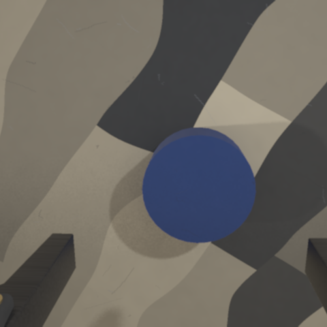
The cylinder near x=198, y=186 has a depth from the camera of 17 centimetres.
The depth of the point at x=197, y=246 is 20 centimetres.
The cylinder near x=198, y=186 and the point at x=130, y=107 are 5 centimetres apart.
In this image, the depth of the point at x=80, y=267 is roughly 21 centimetres.
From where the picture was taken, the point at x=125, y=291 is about 21 centimetres away.
